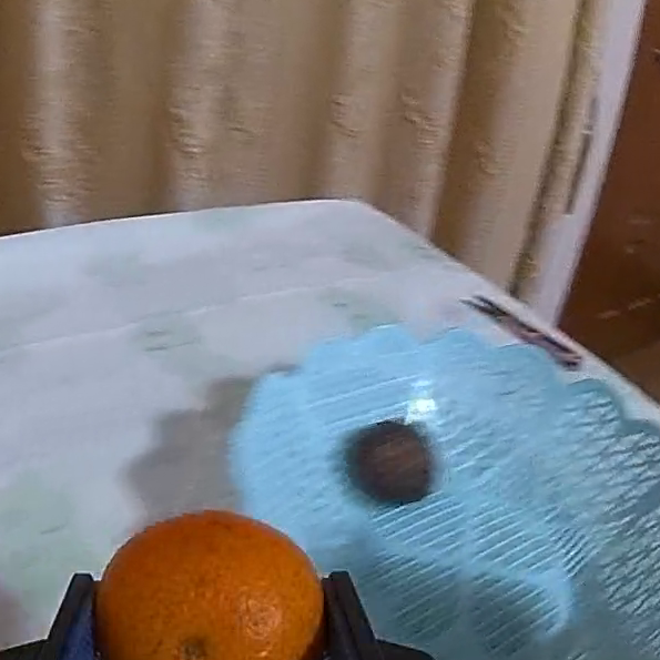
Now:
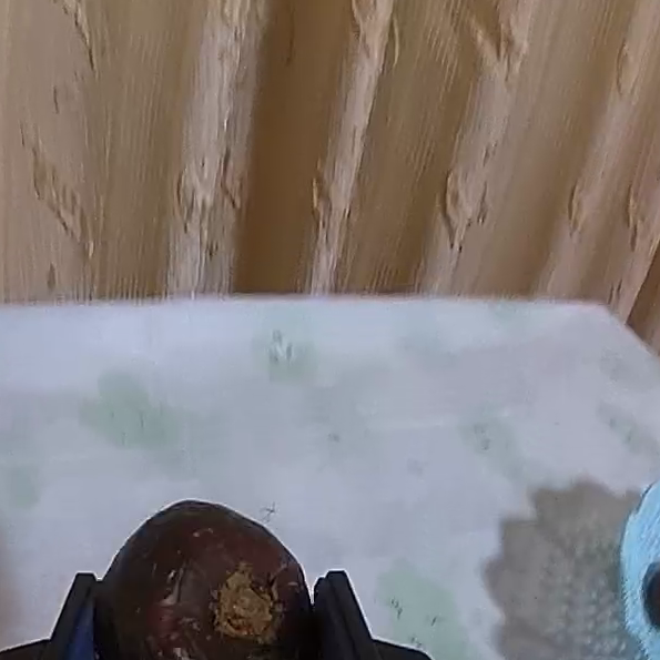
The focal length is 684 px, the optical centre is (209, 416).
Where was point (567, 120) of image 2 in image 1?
[316, 29]
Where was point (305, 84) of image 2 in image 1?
[6, 45]
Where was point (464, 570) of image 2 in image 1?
[99, 473]
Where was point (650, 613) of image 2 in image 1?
[352, 490]
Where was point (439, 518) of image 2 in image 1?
[84, 425]
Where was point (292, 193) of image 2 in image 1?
[14, 154]
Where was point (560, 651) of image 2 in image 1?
hidden
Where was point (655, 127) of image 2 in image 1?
[418, 19]
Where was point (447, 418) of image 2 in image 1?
[121, 328]
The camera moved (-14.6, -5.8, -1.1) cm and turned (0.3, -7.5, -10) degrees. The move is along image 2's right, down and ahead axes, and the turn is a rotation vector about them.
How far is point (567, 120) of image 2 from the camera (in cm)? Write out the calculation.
Match in image 1: (316, 29)
Lens distortion: too large to triangulate
Depth ≈ 71.3 cm
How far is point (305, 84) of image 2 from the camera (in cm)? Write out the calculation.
Match in image 1: (6, 45)
Lens distortion: too large to triangulate
Depth ≈ 59.2 cm
